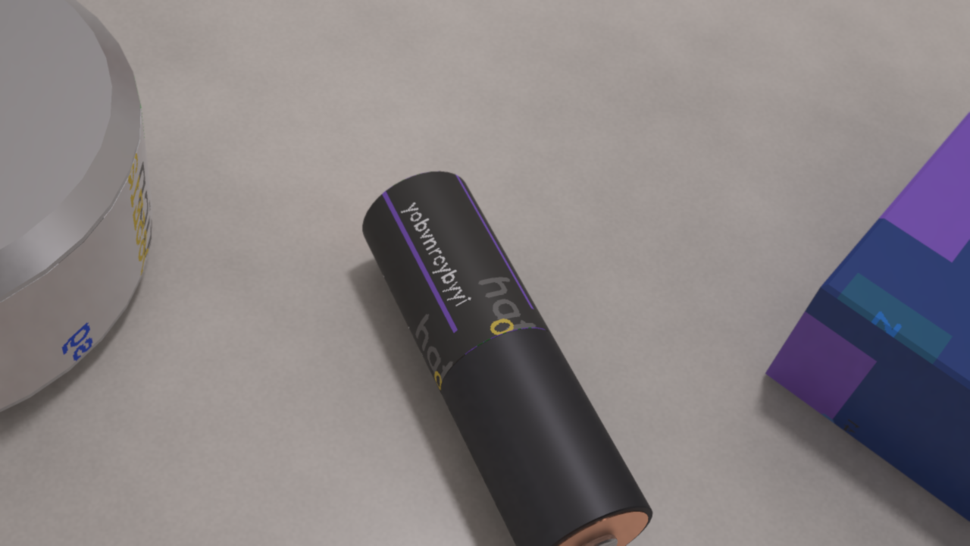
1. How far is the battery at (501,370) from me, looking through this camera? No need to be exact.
Roughly 18 centimeters.
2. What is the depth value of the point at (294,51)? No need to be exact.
Depth: 25 centimeters.
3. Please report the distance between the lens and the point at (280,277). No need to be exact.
About 21 centimeters.
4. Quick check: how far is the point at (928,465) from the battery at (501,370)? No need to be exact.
Best guess: 8 centimeters.
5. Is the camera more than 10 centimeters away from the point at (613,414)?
yes
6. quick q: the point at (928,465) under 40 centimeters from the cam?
yes
